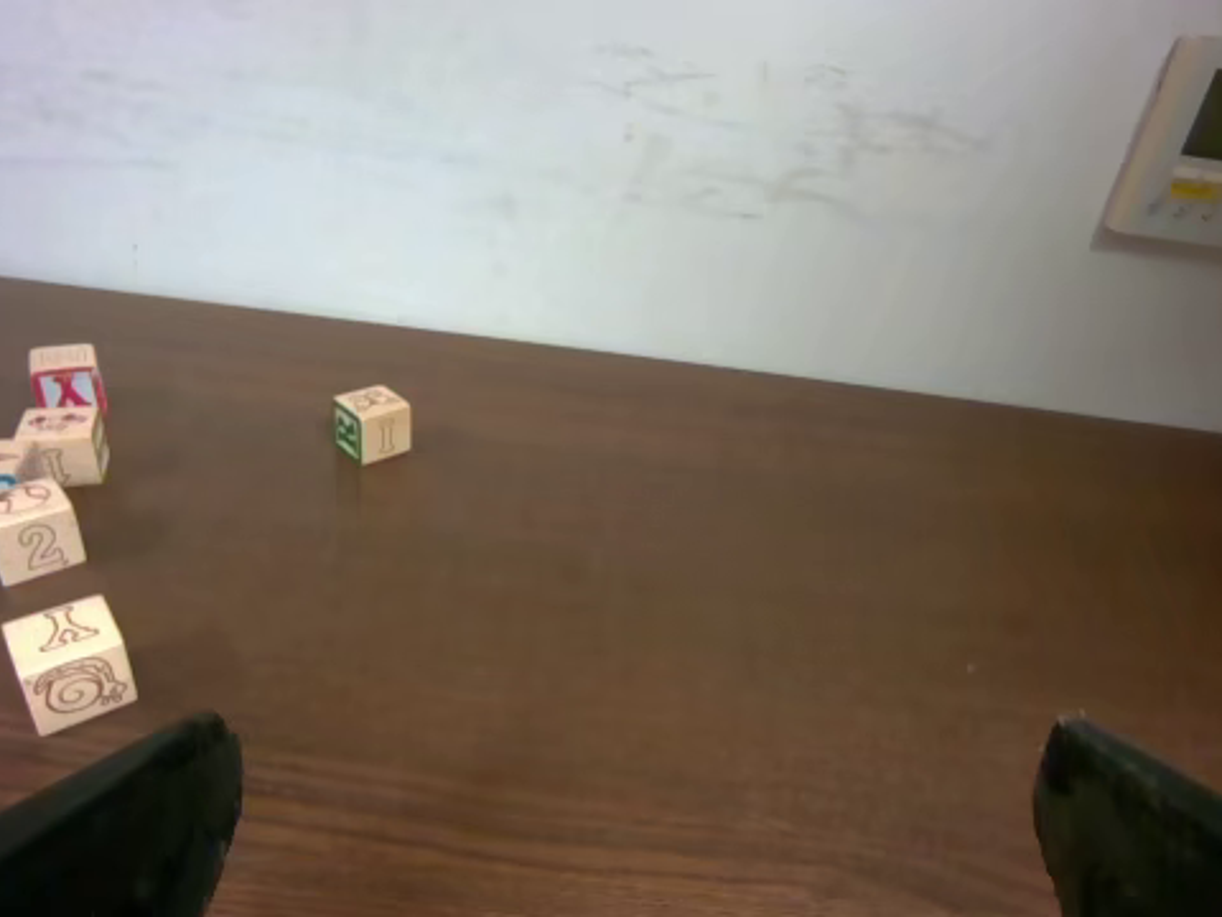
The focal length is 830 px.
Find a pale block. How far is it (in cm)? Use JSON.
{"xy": [67, 648], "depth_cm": 27.4}
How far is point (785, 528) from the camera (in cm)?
45.1
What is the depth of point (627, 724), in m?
0.316
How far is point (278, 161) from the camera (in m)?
0.567
